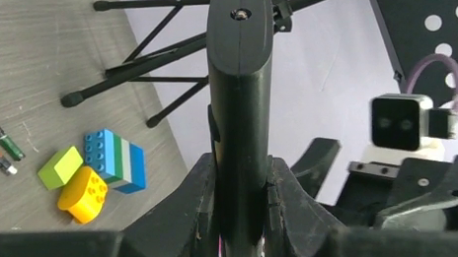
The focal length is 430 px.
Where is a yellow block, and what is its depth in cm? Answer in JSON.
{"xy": [84, 194], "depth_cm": 48.6}
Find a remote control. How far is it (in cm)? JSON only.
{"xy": [240, 68], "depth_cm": 8.4}
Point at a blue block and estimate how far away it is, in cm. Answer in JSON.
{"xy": [104, 155], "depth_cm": 55.8}
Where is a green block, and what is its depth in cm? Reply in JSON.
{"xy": [60, 167], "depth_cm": 48.4}
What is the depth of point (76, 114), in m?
0.580
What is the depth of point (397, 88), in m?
0.826
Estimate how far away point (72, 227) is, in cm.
50.3
